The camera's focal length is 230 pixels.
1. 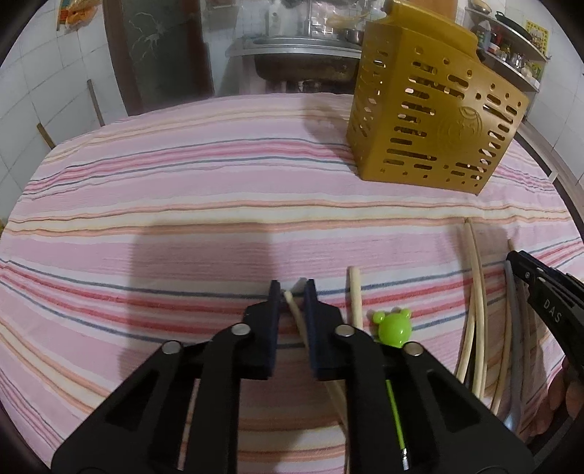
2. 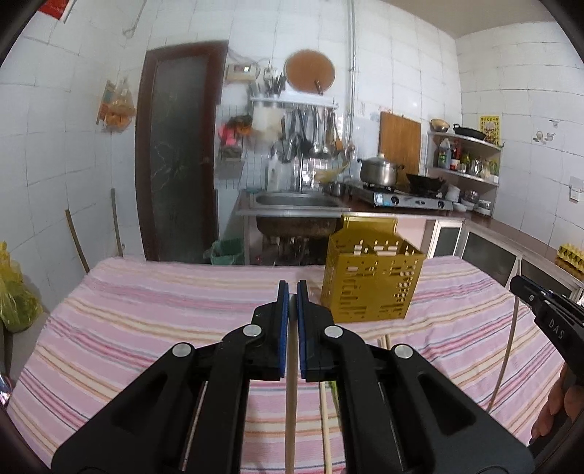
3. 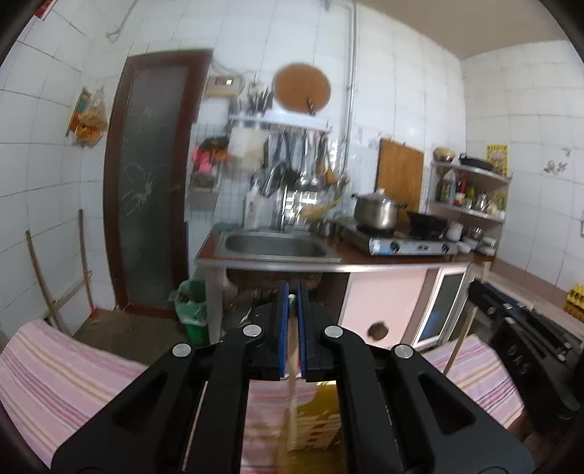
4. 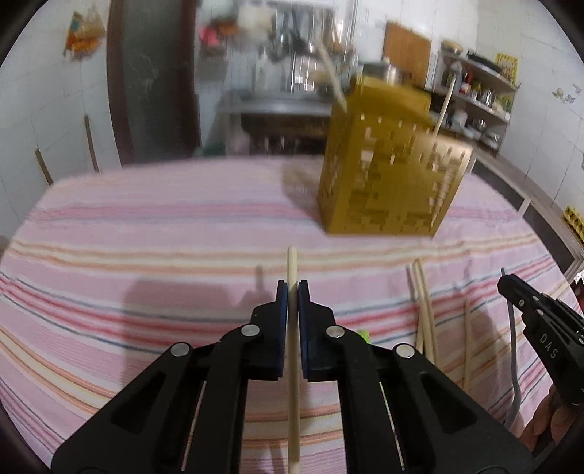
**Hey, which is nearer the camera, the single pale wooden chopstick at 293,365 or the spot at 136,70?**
the single pale wooden chopstick at 293,365

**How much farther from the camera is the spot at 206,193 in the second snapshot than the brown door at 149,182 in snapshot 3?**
0.333 m

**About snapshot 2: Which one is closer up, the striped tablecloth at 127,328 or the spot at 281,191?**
the striped tablecloth at 127,328

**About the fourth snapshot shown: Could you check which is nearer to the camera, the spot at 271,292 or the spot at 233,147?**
the spot at 271,292

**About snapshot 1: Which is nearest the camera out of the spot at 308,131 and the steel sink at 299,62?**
the spot at 308,131

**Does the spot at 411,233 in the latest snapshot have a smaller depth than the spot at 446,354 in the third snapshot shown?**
yes

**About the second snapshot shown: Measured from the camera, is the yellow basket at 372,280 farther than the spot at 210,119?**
no

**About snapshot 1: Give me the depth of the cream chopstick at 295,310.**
0.117 m

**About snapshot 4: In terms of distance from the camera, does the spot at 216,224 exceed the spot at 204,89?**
no

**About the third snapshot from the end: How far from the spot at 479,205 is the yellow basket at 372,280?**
1.941 m

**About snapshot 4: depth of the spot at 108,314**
0.134 m

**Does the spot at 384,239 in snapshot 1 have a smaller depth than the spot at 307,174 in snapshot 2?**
yes

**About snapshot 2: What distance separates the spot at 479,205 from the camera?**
1.476 m

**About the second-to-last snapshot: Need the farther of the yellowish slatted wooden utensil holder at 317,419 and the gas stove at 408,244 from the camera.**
the gas stove

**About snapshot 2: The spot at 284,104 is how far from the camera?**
1.326 m

